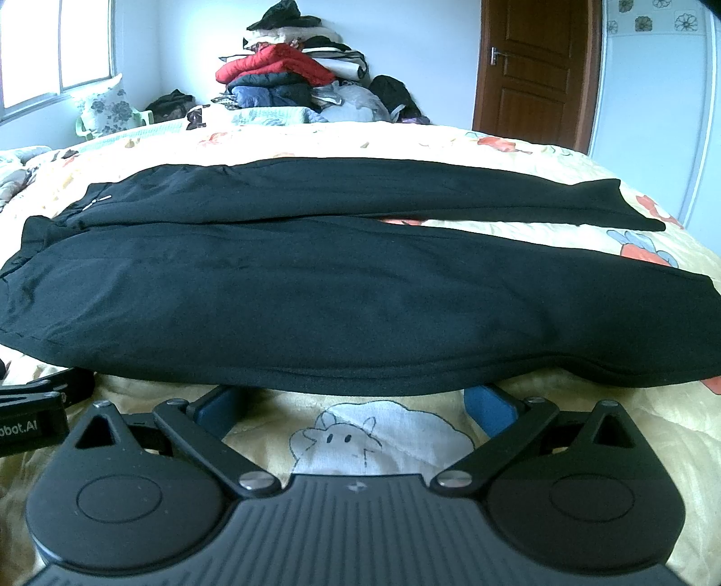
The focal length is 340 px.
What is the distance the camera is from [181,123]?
87.4cm

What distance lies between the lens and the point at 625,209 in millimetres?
328

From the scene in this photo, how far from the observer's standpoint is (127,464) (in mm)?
52

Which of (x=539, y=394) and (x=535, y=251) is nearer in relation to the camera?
(x=539, y=394)

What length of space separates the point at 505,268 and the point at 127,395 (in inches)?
8.58

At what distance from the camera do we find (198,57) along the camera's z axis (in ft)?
6.547

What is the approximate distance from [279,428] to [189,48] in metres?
3.158

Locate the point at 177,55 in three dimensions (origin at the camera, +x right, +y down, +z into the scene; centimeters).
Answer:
(-156.4, -212.7, 197.6)

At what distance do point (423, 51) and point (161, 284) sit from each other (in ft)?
7.935

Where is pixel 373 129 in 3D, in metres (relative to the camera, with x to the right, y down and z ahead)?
(0.025, -0.343, 0.601)

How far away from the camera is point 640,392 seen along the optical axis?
0.119 metres

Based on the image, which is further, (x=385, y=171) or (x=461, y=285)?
(x=385, y=171)

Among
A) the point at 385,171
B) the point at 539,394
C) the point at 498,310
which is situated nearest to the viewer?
the point at 539,394

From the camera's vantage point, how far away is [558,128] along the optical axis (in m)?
1.818

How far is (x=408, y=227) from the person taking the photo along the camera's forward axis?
26.2 cm

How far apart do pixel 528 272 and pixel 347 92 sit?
1980 millimetres

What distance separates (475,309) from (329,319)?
0.072 meters

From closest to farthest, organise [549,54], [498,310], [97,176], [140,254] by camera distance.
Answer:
[498,310] → [140,254] → [97,176] → [549,54]

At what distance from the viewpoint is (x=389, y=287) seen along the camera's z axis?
0.586 ft

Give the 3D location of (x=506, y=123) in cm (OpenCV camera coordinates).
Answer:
(99.8, -124.1, 193.1)

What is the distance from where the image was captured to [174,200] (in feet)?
0.959

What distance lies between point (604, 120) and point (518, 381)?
1426mm

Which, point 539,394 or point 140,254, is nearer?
point 539,394
